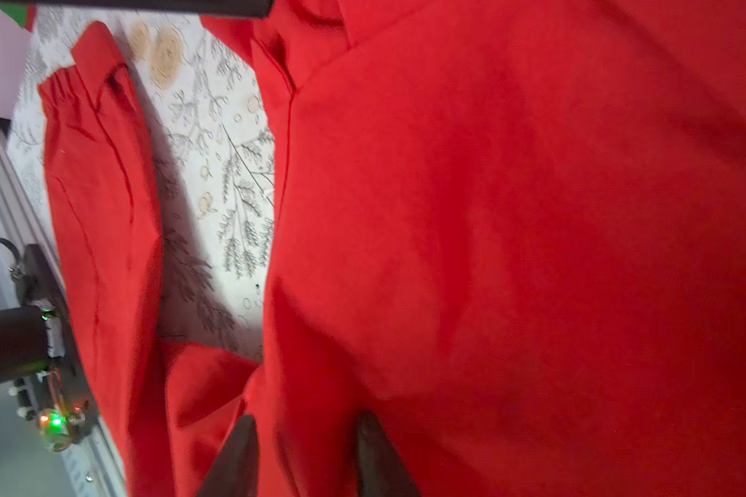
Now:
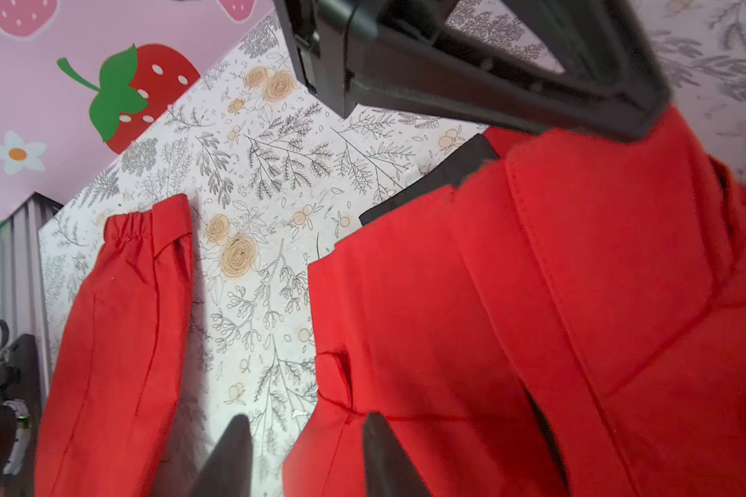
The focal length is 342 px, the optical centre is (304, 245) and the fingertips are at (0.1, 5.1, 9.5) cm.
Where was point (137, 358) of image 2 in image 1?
[119, 221]
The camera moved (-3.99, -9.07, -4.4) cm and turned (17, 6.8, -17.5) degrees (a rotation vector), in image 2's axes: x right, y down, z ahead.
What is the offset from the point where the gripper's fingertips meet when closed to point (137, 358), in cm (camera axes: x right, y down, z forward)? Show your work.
Same point in image 1: (119, 221)
Lens distortion: small, but non-square pixels can throw off triangulation
Depth by eye ≈ 30.2 cm
Right of the camera ≈ -14.8 cm
Down from the camera ≈ 9.3 cm
Offset = (right, down, depth) - fingertips = (-14.8, 9.3, 30.2) - (0.1, 5.1, 9.5) = (-14.9, 4.2, 20.7) cm
If I closed now, would that point be between the fingertips? no
